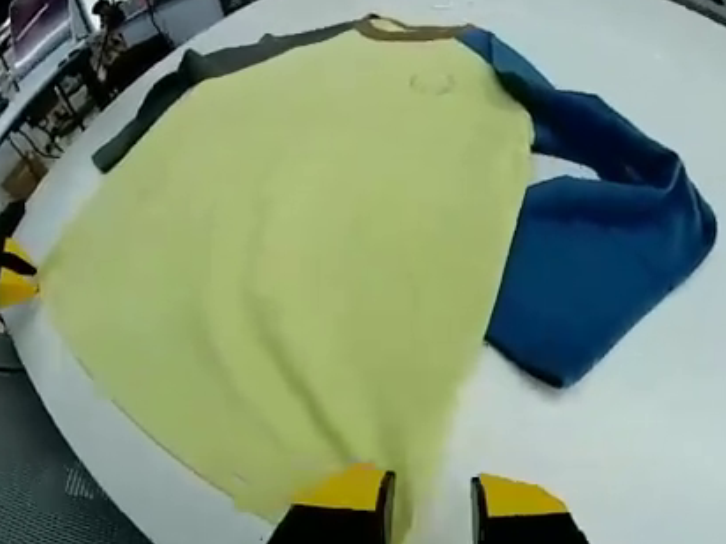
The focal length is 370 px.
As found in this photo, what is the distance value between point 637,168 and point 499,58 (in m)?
0.122

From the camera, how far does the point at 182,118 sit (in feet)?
0.825

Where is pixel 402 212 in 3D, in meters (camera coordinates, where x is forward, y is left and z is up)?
(0.167, -0.018, 0.027)

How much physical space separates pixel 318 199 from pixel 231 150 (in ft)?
0.267

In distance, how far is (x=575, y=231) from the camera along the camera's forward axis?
0.147 meters

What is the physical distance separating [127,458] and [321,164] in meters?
0.177

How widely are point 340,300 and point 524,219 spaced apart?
0.288 feet

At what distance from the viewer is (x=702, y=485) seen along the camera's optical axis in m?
0.083

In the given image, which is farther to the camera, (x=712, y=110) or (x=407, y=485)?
(x=712, y=110)

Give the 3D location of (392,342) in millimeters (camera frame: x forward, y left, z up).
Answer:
(140, -11, -27)

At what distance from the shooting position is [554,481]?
103 mm

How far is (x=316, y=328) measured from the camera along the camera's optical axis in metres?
0.148

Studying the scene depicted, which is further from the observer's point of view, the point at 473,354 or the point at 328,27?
the point at 328,27

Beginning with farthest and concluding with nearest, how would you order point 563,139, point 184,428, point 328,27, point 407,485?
point 328,27
point 563,139
point 184,428
point 407,485

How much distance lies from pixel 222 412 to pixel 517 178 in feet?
0.557

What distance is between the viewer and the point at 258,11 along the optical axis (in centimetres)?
36.7

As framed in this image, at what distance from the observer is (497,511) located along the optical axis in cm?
7.4

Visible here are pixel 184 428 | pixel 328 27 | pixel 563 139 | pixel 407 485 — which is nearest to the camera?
pixel 407 485

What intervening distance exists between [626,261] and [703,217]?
0.066 m

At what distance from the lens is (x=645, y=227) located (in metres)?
0.141

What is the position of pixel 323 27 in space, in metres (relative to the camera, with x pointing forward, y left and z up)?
(0.293, 0.047, 0.229)

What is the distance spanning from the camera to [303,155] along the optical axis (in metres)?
0.196

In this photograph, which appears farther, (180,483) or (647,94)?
(647,94)
